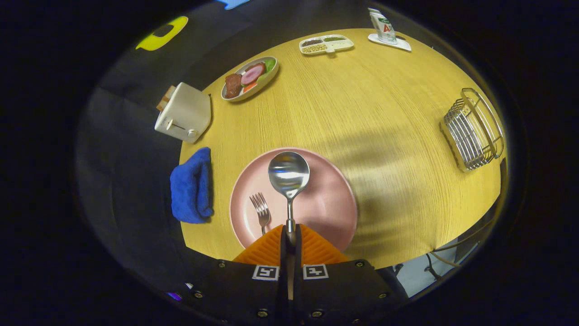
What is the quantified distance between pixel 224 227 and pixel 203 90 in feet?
2.497

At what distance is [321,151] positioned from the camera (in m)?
0.208

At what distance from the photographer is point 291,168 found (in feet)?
0.463

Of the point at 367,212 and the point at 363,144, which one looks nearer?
the point at 367,212

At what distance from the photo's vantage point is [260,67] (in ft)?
1.021

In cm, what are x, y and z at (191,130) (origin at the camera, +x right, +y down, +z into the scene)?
(-27.9, -12.2, 32.3)

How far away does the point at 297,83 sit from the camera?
272mm

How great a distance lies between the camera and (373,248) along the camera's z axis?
0.472 ft

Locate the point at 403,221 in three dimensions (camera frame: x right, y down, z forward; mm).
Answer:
(137, 75, 136)

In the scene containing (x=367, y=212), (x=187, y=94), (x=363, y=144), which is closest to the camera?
(x=367, y=212)

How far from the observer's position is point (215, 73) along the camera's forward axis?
1.580 feet

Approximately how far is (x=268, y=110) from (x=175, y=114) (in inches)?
9.80

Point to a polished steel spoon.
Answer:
[289,175]

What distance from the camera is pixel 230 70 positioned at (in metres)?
0.489

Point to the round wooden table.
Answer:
[384,100]

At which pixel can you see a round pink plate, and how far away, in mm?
(330, 203), 178 mm

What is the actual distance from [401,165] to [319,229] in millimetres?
144

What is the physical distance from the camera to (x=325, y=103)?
0.226m

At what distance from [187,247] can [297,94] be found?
1.958ft

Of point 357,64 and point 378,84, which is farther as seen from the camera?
point 357,64
